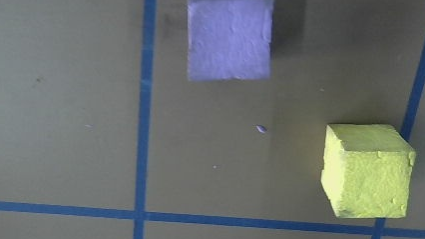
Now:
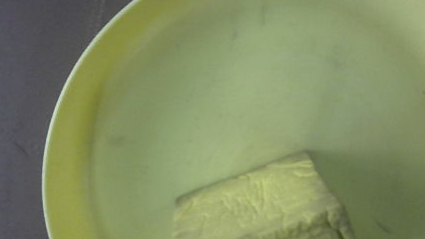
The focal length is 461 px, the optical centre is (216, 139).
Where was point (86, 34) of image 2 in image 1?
out of view
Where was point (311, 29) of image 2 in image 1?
out of view
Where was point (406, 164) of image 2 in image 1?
out of view
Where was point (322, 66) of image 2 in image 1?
out of view
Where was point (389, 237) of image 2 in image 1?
out of view
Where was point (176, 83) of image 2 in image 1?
out of view
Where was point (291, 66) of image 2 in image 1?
out of view
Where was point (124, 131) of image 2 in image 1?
out of view
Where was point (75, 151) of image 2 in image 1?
out of view
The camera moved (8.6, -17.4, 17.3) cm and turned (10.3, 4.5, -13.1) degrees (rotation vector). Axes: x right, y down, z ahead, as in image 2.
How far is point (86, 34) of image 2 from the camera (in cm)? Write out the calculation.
In image 1: out of view, so can't triangulate
Depth ~ 18.5 cm
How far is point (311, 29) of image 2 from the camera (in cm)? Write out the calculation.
In image 1: out of view, so can't triangulate
Depth ~ 18.3 cm
